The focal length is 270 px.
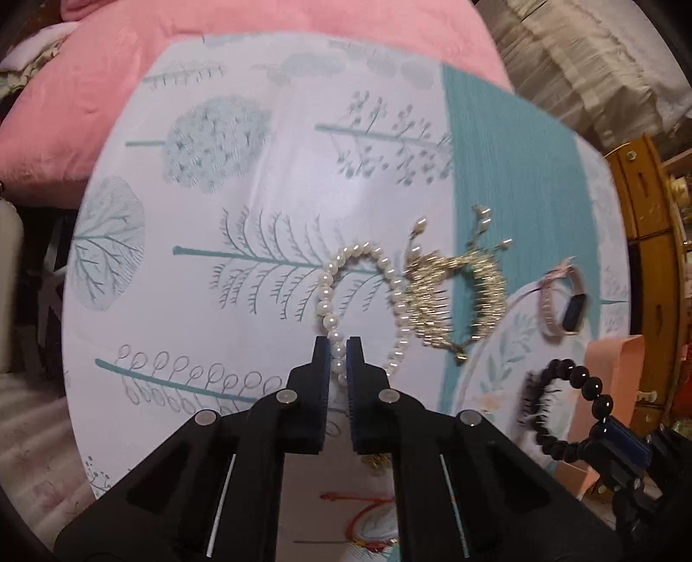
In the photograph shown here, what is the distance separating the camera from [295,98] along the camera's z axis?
0.148 meters

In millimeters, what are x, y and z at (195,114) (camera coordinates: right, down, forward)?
(-97, -105, 136)

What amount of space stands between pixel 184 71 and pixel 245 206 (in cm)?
14.8

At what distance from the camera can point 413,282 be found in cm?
13.9

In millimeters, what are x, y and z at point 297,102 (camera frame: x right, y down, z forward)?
(-27, -111, 147)

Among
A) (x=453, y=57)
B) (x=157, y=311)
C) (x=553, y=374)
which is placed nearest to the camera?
(x=157, y=311)

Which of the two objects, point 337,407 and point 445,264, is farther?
point 445,264

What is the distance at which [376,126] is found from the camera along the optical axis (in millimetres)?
152

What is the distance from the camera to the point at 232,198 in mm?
132

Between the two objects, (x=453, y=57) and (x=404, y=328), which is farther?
(x=453, y=57)

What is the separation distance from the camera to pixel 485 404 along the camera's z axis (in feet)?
0.445

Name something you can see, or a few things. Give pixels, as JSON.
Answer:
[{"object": "white pearl bracelet", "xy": [368, 294]}]

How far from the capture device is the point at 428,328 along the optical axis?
5.38 inches

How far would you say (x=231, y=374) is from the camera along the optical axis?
11.8cm

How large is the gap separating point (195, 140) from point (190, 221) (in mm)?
56

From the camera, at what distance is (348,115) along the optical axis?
15.1 centimetres

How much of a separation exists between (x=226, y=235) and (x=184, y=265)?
0.028 metres
